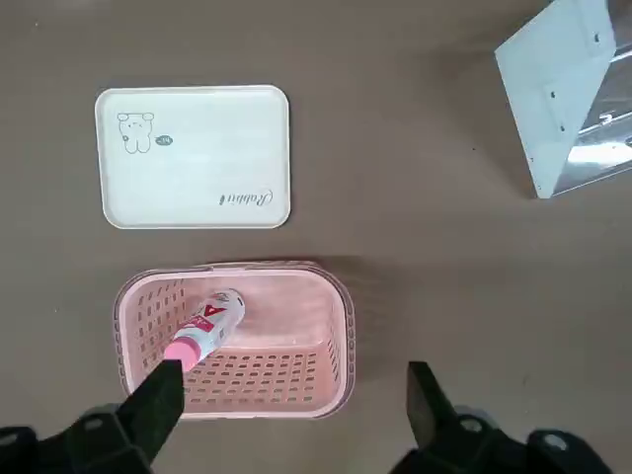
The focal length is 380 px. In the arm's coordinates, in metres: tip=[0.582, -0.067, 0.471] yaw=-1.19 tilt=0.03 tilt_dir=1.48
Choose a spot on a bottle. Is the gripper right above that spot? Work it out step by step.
Bottle: at (202, 335)
Where the gripper would land: (324, 240)
Offset right in the picture ≈ -0.148 m
Offset up in the picture ≈ -0.101 m
Picture right, in the arm's axes = (cos(yaw), sin(yaw)) = (cos(-1.19), sin(-1.19)) = (0.372, -0.928)
Picture up, in the arm's axes = (-sin(yaw), cos(yaw)) = (0.928, 0.372)
Move = offset right × picture right + offset up × picture up = -0.148 × (0.372, -0.928) + (-0.101) × (0.928, 0.372) = (-0.149, 0.100) m
New position = tip + move = (0.582, -0.067) + (-0.149, 0.100) = (0.433, 0.033) m
Length of the move = √((-0.149)² + 0.100²) = 0.179 m
Lined up (within 0.02 m)? 0.179 ≥ 0.02, so no
